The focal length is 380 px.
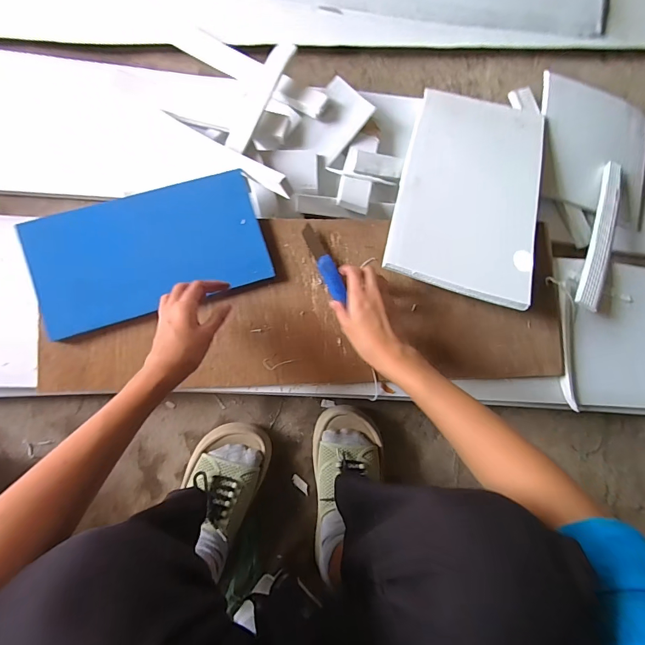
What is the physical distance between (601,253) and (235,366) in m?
0.554

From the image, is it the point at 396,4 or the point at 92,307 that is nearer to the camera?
the point at 92,307

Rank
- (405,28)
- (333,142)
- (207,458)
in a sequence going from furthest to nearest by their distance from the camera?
(405,28) → (333,142) → (207,458)

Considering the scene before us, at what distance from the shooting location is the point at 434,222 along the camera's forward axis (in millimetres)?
542

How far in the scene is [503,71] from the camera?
26.96 inches

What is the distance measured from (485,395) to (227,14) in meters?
0.711

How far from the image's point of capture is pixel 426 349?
21.73 inches

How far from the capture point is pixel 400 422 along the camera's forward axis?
59.2 centimetres

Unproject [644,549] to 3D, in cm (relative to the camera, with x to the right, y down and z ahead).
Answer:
(21.0, 14.8, 25.1)

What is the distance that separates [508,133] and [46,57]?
73.9cm

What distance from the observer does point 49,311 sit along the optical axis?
18.39 inches

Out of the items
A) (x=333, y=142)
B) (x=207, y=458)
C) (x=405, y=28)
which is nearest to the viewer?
(x=207, y=458)

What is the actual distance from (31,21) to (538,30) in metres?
0.847

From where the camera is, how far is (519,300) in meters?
0.490

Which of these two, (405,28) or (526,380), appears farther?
(405,28)

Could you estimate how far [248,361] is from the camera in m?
0.508

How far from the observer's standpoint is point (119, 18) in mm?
615

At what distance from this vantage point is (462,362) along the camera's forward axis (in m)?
0.548

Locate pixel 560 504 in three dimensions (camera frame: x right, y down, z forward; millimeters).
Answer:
(184, 141, 297)

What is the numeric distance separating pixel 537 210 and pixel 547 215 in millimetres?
150

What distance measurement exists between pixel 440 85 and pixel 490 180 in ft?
0.753

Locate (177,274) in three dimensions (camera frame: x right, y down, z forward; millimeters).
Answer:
(-188, -62, 500)

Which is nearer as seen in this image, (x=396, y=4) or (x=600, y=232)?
(x=600, y=232)
